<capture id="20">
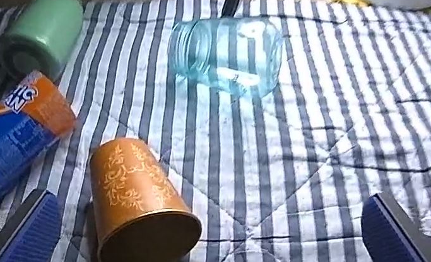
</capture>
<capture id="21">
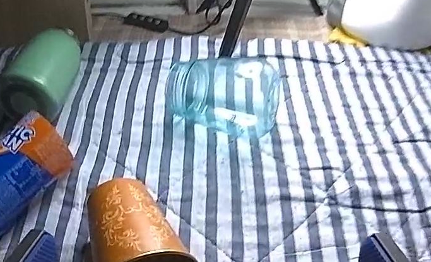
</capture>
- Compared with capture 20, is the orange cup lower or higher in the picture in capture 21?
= lower
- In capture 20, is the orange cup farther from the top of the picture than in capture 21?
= no
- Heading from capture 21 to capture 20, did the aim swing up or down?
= down
